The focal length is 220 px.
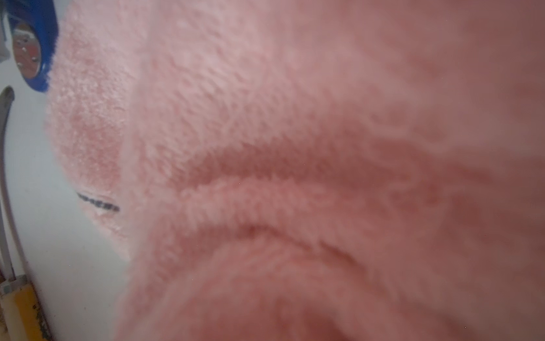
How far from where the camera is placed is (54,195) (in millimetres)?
156

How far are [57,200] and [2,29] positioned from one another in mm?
106

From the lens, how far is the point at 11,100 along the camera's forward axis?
0.15 meters

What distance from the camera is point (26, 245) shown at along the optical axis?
191 millimetres

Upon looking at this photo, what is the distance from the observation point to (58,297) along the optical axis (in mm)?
186

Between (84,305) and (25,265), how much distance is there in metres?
0.09

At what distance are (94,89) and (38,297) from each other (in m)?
0.24

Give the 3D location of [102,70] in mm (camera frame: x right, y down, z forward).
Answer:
(-72, -40, 88)

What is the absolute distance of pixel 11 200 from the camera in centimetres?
18.5

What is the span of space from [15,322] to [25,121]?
0.17m

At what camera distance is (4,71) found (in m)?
0.15

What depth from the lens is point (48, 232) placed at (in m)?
0.17

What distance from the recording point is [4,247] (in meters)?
0.20

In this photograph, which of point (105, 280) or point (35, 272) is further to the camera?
point (35, 272)

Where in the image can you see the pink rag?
[295, 138]

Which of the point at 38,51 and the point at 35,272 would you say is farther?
the point at 35,272

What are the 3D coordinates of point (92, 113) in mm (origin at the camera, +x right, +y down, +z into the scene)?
(-80, -23, 91)

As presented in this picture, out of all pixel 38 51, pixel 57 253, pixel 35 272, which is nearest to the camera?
pixel 38 51
